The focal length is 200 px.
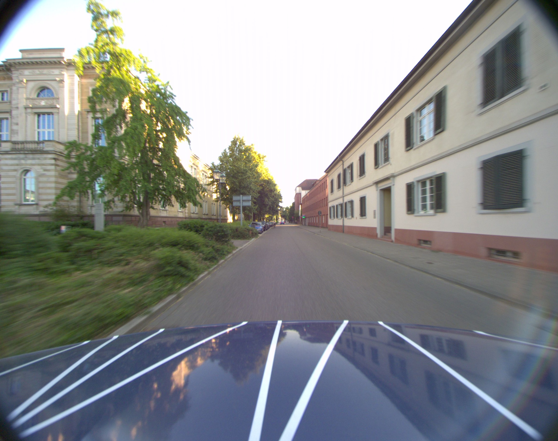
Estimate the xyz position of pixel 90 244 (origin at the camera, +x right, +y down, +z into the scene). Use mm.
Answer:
(-6258, 713, 6469)

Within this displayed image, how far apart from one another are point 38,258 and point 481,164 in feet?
43.0

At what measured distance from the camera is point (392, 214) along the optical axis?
1175cm

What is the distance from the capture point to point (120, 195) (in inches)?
718

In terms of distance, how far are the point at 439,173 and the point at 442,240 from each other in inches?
112

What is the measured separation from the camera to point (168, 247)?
6.51 metres

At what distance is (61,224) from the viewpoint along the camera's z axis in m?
16.5

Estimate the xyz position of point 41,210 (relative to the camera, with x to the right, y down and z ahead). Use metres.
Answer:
(-23.60, -1.20, 19.37)

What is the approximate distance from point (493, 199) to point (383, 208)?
7293 mm

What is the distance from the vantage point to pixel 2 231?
14.5 feet

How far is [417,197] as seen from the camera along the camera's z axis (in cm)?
965

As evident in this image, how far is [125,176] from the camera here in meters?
15.1

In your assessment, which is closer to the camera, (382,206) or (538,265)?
(538,265)

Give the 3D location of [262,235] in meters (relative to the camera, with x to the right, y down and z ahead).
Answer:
(-2.00, 1.48, 22.51)

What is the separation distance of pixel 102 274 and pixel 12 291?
1753 millimetres

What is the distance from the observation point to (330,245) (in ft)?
42.2

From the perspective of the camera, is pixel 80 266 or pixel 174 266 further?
pixel 80 266

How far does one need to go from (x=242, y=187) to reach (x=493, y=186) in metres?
23.2

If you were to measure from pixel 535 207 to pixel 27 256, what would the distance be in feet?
42.0

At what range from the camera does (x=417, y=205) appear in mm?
9634

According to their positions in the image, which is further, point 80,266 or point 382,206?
point 382,206

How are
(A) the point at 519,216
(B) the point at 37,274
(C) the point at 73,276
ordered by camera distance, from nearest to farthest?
(B) the point at 37,274, (C) the point at 73,276, (A) the point at 519,216

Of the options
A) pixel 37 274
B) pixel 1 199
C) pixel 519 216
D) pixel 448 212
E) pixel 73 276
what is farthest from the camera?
pixel 1 199
